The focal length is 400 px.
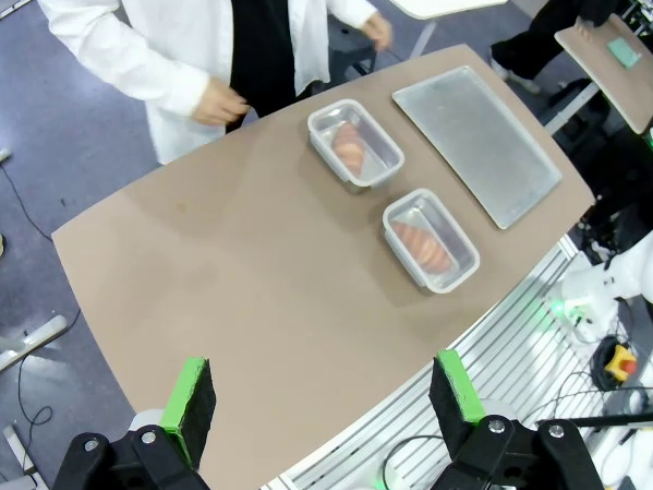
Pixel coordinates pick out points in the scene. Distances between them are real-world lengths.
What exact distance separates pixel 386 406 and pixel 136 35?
0.864 m

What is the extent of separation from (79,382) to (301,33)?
142.1 centimetres

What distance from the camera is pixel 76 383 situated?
1252 millimetres

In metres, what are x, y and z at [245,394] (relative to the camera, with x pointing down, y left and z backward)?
(0.247, 0.133, -0.614)

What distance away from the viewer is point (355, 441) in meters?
0.746

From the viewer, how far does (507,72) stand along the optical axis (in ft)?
7.511

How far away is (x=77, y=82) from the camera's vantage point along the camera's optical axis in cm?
170.3

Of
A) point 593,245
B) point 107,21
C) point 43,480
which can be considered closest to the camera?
point 107,21

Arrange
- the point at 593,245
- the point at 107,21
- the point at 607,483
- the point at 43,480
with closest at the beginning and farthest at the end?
the point at 107,21 < the point at 607,483 < the point at 43,480 < the point at 593,245

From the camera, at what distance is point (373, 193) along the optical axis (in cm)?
79.1

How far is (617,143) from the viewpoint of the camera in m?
1.685

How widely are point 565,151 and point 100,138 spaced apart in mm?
2617

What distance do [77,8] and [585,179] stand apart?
2434 millimetres

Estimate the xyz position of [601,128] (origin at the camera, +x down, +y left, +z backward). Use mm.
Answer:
(-791, -1837, -2120)

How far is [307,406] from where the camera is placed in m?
0.626

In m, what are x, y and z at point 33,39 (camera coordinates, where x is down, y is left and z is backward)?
(-1.314, 1.845, -1.758)

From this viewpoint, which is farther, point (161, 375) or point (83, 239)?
point (83, 239)

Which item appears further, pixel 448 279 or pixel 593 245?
pixel 593 245

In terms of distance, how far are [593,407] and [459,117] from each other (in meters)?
0.879

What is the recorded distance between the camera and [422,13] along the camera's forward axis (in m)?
1.070

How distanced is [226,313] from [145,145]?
1.320 metres

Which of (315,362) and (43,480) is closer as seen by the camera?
(315,362)

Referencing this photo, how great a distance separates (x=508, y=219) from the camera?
0.835 metres
